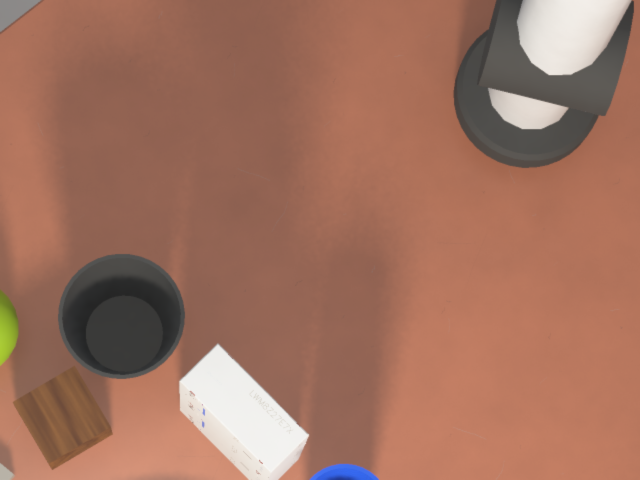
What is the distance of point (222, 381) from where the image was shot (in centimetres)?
184.0

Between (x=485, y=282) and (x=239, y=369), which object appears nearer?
(x=239, y=369)

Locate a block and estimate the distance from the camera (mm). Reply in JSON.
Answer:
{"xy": [63, 417], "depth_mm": 1958}

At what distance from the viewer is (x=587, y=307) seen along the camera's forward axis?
204.6 cm

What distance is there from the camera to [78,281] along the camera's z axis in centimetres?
194.4

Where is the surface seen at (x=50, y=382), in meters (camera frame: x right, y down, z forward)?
(-0.198, 0.105, 1.962)

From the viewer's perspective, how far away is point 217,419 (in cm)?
183.8

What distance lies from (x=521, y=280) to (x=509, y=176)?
0.268ft

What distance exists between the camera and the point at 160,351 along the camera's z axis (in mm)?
2000

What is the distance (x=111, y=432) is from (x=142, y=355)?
0.213 feet

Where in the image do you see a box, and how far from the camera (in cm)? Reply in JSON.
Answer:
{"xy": [240, 417], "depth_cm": 183.6}

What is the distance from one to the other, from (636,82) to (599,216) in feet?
0.363

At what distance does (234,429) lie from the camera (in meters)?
1.835

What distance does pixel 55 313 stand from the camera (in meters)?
2.025

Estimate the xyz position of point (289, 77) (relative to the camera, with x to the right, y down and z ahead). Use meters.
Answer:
(-0.024, -0.126, 2.066)

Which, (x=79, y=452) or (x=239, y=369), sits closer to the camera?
(x=239, y=369)

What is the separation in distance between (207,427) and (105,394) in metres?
0.109

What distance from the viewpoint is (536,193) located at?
205.9cm
